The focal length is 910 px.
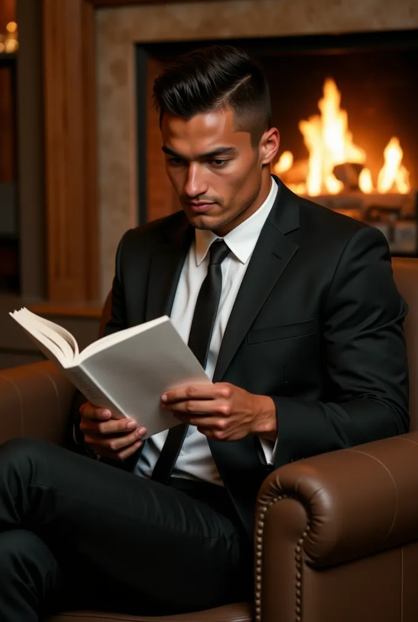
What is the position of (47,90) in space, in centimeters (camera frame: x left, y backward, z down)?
(59, -333, -81)

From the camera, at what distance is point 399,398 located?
152 centimetres

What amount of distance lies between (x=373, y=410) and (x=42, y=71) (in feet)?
7.68

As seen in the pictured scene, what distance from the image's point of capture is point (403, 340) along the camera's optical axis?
1.57 metres

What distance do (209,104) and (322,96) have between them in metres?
2.02

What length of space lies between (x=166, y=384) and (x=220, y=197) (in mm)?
392

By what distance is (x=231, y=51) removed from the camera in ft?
5.21

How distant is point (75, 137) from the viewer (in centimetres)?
334

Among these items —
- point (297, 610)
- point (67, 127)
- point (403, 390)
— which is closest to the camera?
point (297, 610)

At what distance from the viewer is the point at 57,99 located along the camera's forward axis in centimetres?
333

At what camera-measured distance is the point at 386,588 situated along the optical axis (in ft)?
4.40

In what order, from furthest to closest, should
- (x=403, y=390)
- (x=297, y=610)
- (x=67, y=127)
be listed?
(x=67, y=127), (x=403, y=390), (x=297, y=610)

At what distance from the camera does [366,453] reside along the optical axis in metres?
1.33

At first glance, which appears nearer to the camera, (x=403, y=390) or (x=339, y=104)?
(x=403, y=390)

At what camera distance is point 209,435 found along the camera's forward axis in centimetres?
136

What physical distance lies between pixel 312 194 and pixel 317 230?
1.87 metres

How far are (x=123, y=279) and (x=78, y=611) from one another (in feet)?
2.23

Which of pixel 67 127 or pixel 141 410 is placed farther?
pixel 67 127

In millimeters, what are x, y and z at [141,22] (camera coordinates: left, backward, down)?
(245, -3299, -1041)

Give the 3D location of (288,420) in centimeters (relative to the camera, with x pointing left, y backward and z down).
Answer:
(-12, -141, 17)

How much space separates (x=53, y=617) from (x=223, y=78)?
912 millimetres

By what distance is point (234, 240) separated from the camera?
1.66m

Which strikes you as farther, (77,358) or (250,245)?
(250,245)
